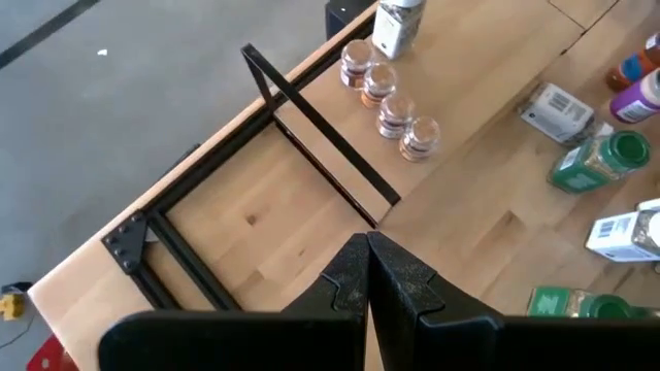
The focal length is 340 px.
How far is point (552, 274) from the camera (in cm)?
42.5
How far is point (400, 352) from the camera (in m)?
0.069
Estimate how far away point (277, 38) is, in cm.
153.0
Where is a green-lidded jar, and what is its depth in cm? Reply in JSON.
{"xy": [611, 155], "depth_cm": 35.3}
